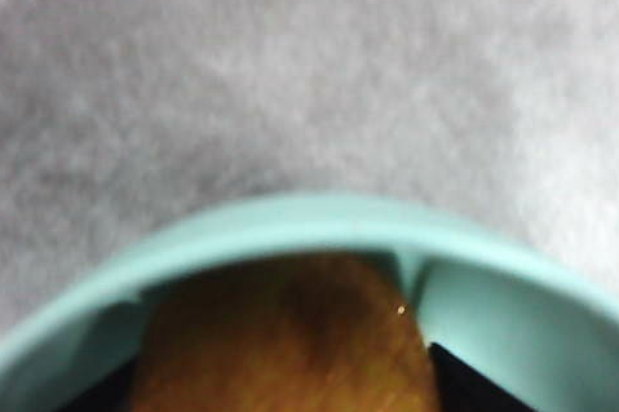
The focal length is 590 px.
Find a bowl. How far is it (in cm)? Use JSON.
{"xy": [521, 318], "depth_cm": 13.5}
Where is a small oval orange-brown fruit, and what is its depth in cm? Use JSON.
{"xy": [286, 407], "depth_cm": 8.6}
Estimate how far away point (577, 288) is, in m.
0.132
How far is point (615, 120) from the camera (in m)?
0.118
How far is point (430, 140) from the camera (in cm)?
11.8
